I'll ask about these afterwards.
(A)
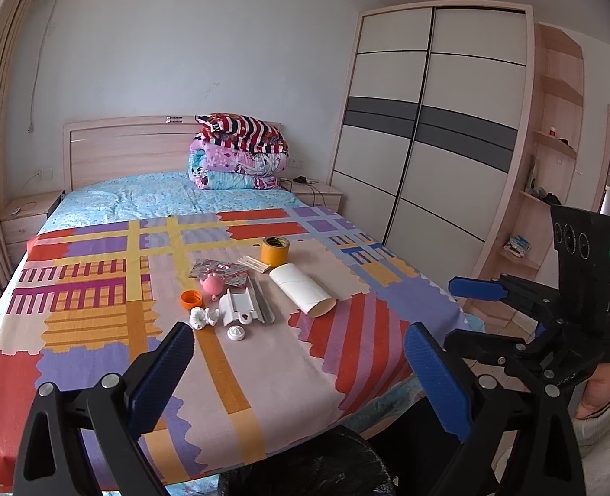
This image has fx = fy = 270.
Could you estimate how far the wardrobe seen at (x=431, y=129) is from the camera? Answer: roughly 169.9 cm
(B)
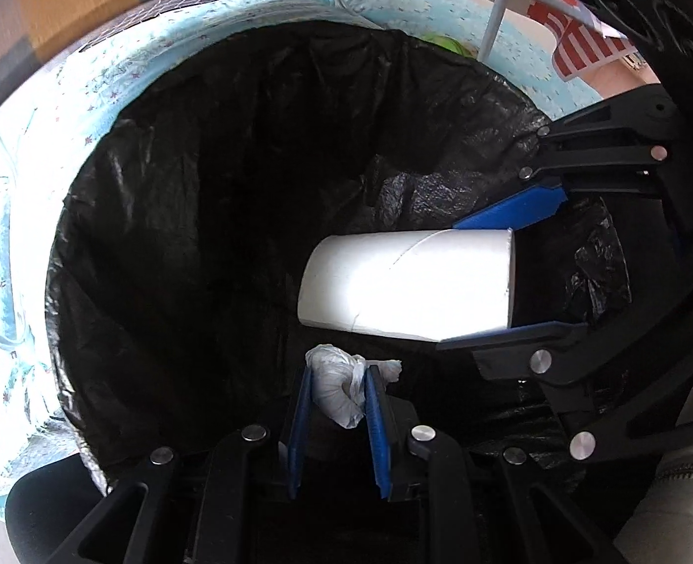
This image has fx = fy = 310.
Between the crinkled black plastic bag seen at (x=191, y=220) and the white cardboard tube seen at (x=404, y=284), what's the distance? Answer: roughly 9.0 cm
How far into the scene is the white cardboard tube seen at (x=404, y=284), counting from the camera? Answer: roughly 11.7 cm
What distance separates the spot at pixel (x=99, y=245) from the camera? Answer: roughly 7.4 cm
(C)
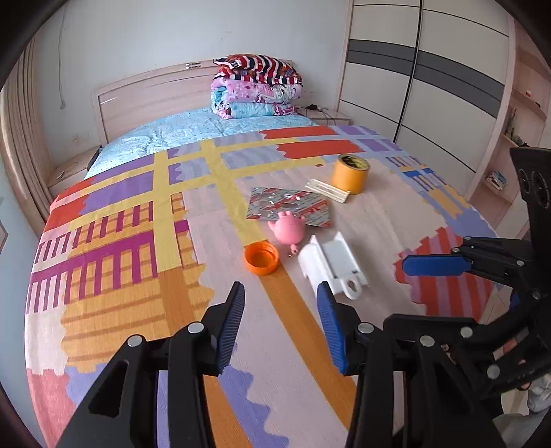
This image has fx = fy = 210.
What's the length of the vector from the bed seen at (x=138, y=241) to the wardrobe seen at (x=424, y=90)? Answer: roughly 203.6 cm
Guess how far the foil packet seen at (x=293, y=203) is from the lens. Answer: roughly 23.8 cm
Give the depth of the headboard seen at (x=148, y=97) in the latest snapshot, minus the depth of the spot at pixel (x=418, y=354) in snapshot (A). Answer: 108.1 cm
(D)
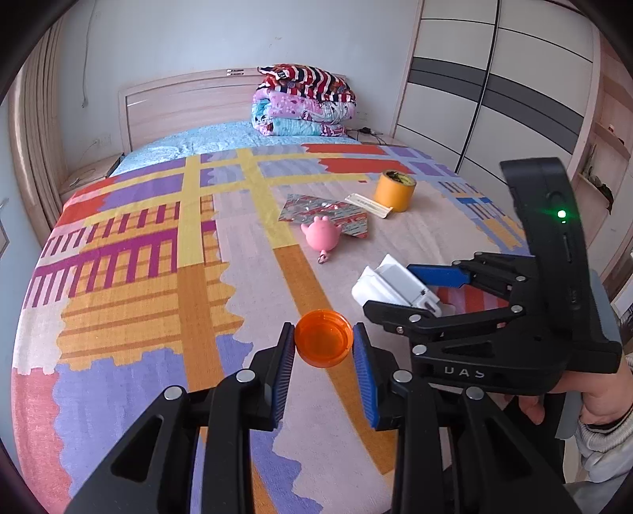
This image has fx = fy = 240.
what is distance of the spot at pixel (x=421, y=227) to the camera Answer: roughly 28.2 cm
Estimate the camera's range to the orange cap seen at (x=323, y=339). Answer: roughly 12.2 cm
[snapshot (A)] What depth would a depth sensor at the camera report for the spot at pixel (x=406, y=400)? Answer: roughly 57.9 cm
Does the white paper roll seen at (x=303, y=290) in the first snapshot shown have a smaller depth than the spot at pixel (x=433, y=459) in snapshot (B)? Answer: no
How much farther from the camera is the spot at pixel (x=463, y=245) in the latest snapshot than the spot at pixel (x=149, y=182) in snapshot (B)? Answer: 19.2 cm
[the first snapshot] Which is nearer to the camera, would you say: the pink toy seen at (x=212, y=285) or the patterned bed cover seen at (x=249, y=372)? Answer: the patterned bed cover
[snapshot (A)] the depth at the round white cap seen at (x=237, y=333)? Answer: roughly 31.0 cm
